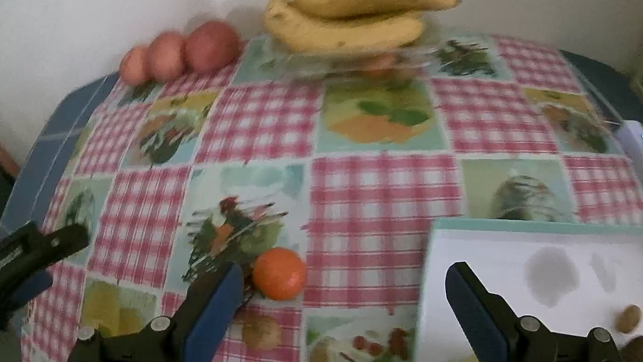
How wide is the orange at [279, 272], for grasping purposes? [meters] Leave out the unit.
=> 0.035
What's the distance from my viewpoint to the orange at [279, 272]? [meters] Leave out the unit.
=> 0.173
